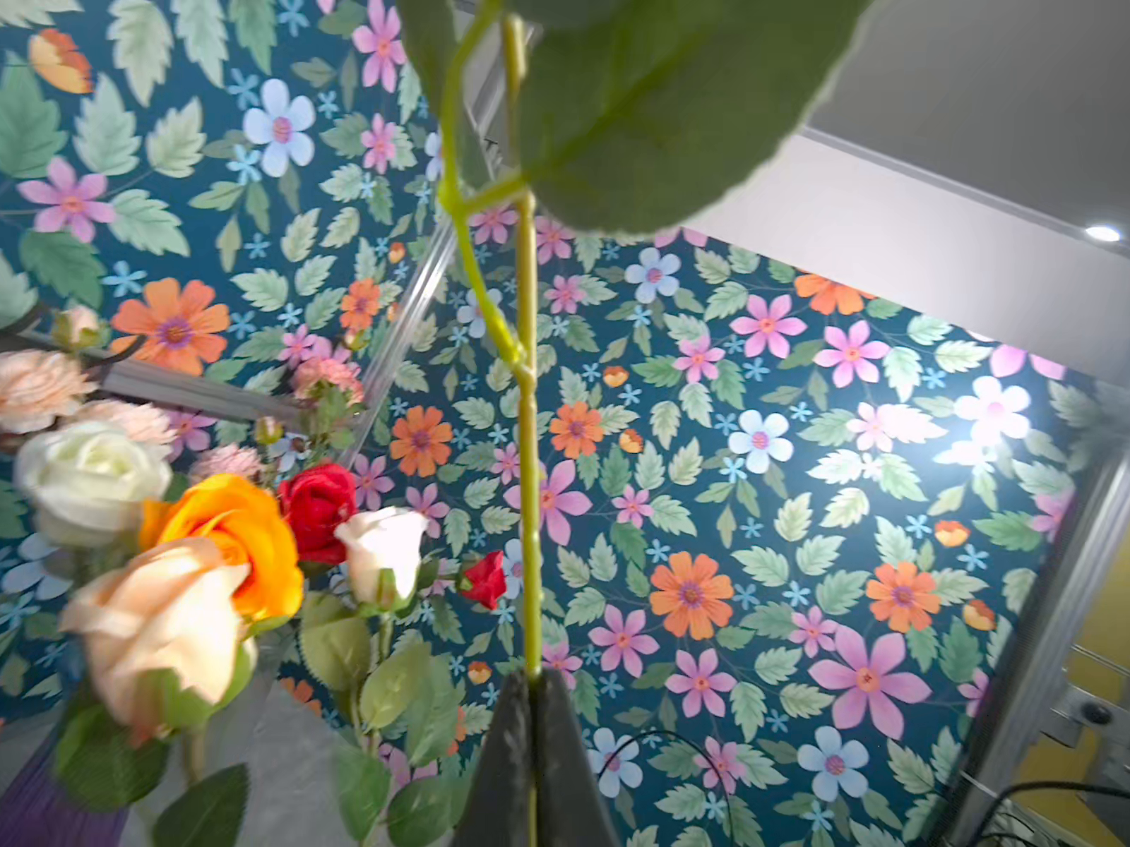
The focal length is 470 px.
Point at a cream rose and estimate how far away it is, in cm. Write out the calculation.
Location: (87, 474)
Endpoints: (70, 425), (118, 534)
Apparent size = sqrt((118 - 70)^2 + (534 - 425)^2) = 119 px
True size: about 5.5 cm
Depth = focal length * true size / apparent size = 470 * 5.5 / 119 = 21.7 cm
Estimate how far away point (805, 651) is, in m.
0.670
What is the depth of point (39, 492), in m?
0.206
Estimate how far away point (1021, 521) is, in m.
0.632
